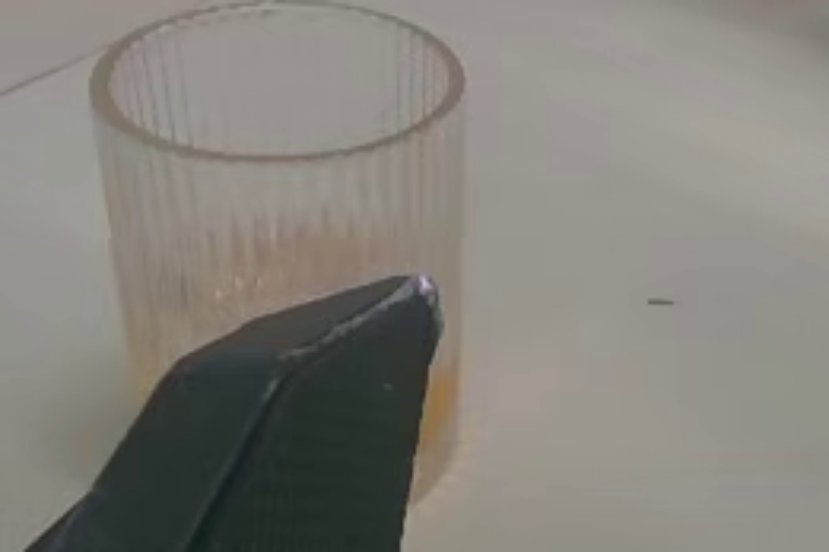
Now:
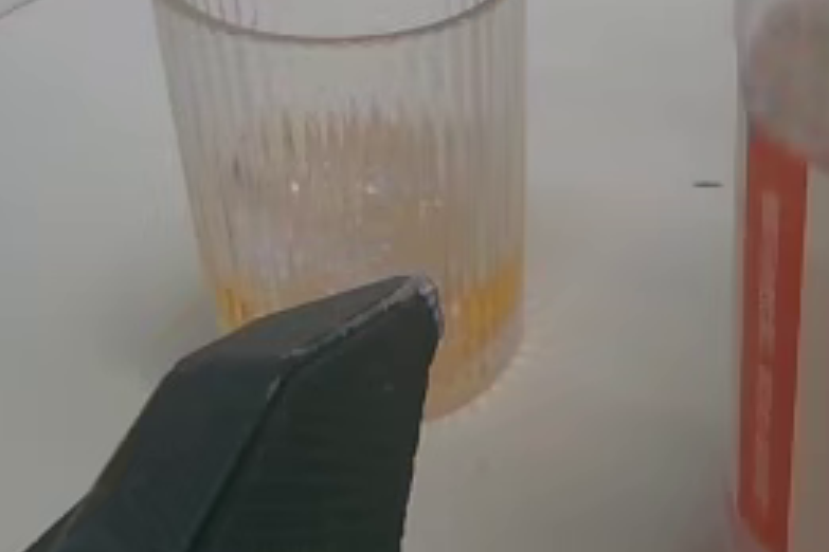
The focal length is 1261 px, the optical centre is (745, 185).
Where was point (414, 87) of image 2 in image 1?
[345, 203]
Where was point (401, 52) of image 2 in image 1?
[332, 169]
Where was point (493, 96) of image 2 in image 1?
[429, 214]
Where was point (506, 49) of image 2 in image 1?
[444, 167]
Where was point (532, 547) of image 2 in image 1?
out of view
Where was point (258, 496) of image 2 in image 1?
on the gripper
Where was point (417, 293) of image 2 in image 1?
on the gripper
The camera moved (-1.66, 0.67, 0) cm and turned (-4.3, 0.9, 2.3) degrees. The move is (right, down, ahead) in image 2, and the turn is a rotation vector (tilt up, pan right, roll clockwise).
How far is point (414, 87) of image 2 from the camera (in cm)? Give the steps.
In image 1: (345, 203)
Lens distortion: small
Without the rotation = (345, 203) rotated by (4.3, -0.9, -2.3) degrees = (322, 125)
Parallax in x = 322 - 414 = -92 px
Pixels from centre = 322 - 745 = -423 px
Depth = (focal length * move right - pixels from centre * move ahead) / parallax = (1261 * (-1.66) - (-423) * 0) / (-92) = (-2093.26 - 0) / (-92) = -2093.26 / (-92) = 22.8 cm
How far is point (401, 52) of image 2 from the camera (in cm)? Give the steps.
In image 1: (332, 169)
Lens distortion: small
Without the rotation = (332, 169) rotated by (4.3, -0.9, -2.3) degrees = (306, 91)
Parallax in x = 306 - 401 = -95 px
Pixels from centre = 306 - 745 = -439 px
Depth = (focal length * move right - pixels from centre * move ahead) / parallax = (1261 * (-1.66) - (-439) * 0) / (-95) = (-2093.26 - 0) / (-95) = -2093.26 / (-95) = 22.0 cm
